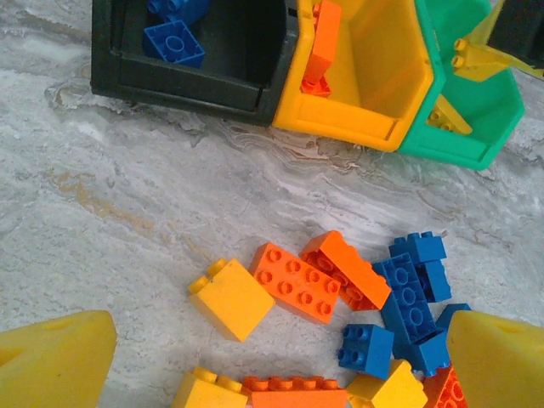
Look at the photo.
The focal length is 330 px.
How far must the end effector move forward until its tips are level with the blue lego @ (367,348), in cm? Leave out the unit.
9.2
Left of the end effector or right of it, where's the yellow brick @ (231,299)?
left
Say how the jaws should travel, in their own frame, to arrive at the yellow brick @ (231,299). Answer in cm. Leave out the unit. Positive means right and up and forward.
[-2.8, -6.2, 8.3]
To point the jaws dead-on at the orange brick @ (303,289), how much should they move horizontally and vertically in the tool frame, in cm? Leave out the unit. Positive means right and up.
[1.6, -7.9]
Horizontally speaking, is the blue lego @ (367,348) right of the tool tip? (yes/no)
Yes.
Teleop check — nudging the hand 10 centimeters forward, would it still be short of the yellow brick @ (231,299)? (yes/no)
No.
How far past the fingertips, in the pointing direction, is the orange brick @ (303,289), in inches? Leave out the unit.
4.4
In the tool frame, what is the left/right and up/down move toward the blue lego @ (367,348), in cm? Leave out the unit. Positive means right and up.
[5.9, -11.2]
